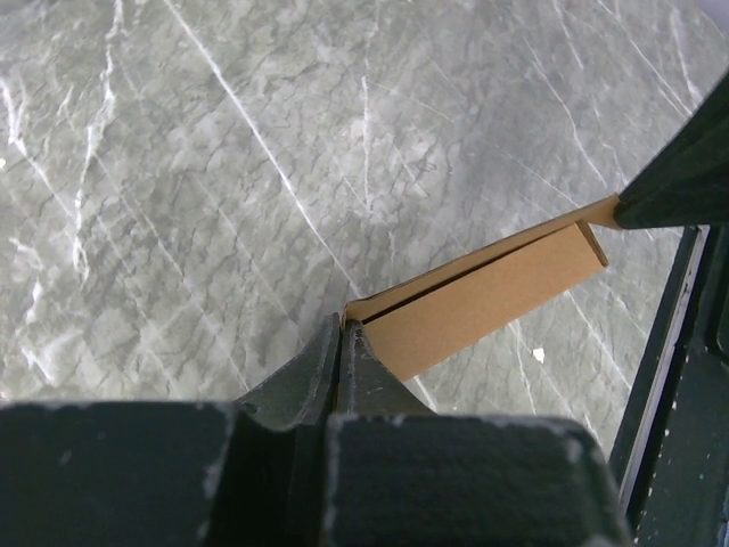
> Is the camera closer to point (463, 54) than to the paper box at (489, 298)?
No
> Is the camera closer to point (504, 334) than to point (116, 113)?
No
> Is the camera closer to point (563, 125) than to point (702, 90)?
Yes
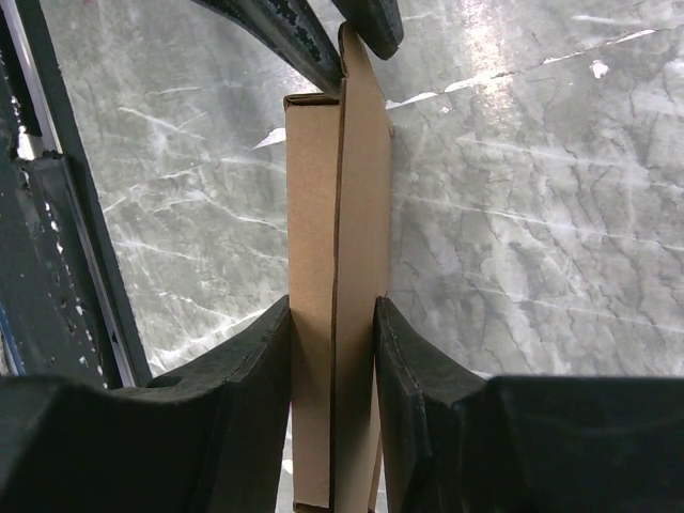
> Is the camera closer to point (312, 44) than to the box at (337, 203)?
Yes
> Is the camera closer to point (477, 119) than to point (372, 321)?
No
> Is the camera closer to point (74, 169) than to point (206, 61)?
No
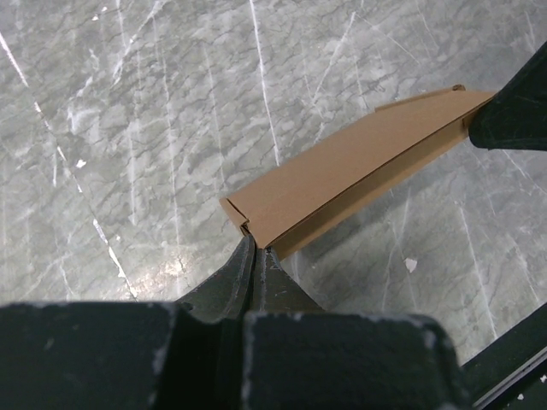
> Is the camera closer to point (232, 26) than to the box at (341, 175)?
No
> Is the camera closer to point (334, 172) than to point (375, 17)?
Yes
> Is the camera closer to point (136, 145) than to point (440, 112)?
No
